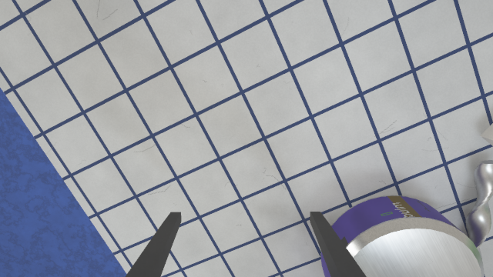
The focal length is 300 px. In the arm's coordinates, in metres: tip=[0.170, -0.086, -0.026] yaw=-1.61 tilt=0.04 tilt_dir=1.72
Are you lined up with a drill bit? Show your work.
Drill bit: pixel (481, 207)
Going straight down, the gripper lands at: (247, 192)
Offset right in the picture ≈ 0.140 m
Offset up in the picture ≈ -0.003 m
Picture right, in the arm's axes = (cos(yaw), sin(yaw)) = (cos(-1.61), sin(-1.61)) = (-0.039, -0.999)
Picture up, in the arm's axes = (-sin(yaw), cos(yaw)) = (0.999, -0.039)
Move = offset right · picture right + offset up · picture up = 0.140 · (-0.039, -0.999) + (-0.003) · (0.999, -0.039) = (-0.008, -0.140) m
New position = tip + move = (0.170, -0.086) + (-0.008, -0.140) = (0.162, -0.226) m
Length of the move = √((-0.008)² + (-0.140)²) = 0.140 m
Lined up (within 0.02 m)? 0.140 ≥ 0.02, so no
